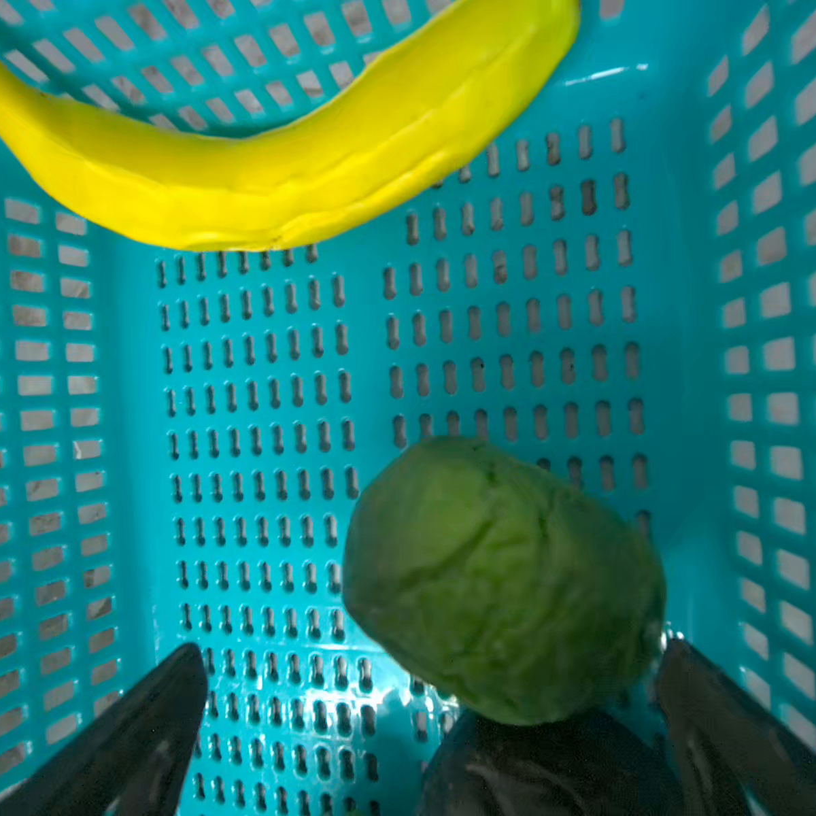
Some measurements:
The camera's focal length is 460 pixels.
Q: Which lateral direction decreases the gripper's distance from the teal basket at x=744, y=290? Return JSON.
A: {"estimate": "right"}
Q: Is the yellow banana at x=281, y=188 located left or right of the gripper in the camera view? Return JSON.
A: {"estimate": "left"}
